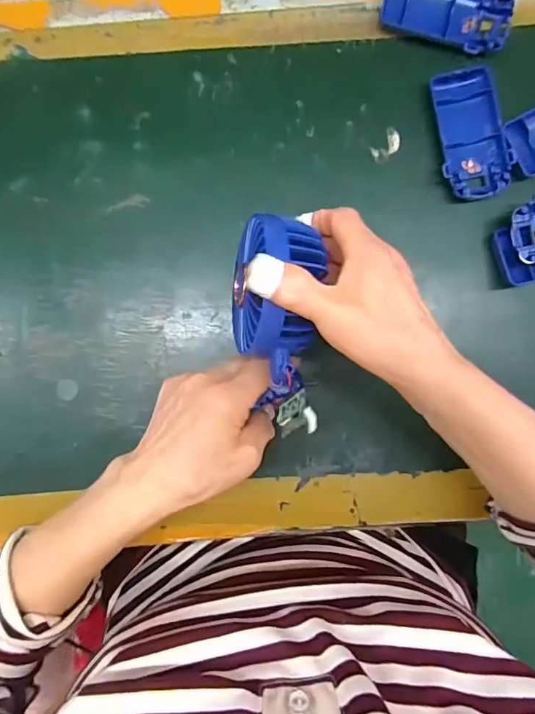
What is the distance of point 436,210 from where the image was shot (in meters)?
0.358

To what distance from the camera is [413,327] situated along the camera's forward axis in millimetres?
240

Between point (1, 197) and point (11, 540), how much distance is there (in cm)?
25.3

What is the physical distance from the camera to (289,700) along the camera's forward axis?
0.223 meters

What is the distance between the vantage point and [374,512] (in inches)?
14.11

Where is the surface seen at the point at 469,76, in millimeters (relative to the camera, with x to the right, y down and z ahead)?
(150, -209, 336)

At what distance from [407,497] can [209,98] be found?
346 mm

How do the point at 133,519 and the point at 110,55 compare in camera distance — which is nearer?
the point at 133,519

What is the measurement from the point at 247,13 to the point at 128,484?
0.354m

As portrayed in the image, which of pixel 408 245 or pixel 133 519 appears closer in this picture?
pixel 133 519

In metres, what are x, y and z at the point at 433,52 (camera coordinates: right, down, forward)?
(0.130, -0.238, 0.353)

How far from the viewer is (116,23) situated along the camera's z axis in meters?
0.349

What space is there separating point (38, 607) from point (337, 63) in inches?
16.82

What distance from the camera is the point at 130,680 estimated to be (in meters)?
0.241

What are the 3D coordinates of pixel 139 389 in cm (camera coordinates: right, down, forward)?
(-10.0, 2.5, 35.9)

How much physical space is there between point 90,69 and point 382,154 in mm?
239

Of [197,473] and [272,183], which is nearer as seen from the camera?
[197,473]

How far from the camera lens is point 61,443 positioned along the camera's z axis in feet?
1.161

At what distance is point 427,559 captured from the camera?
0.425 meters

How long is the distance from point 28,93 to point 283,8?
8.19 inches

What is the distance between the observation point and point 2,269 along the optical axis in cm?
35.5
